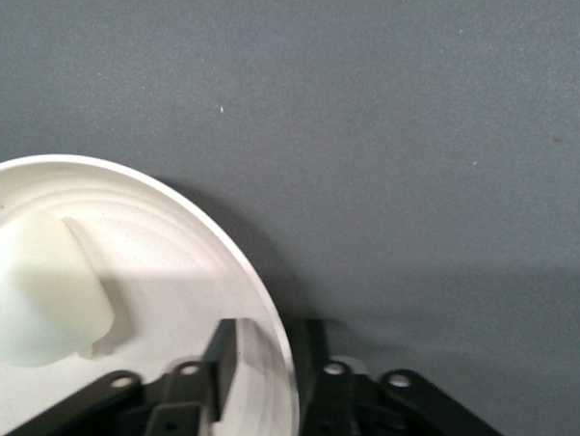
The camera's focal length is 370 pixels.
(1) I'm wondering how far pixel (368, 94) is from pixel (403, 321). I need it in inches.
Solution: 3.9 in.
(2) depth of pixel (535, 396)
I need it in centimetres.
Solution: 15.9 cm.
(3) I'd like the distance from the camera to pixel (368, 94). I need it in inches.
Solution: 6.2 in.
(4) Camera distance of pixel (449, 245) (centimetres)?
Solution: 15.9 cm.
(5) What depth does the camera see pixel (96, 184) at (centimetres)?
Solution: 16.1 cm.
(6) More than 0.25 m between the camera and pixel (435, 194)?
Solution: Nope.
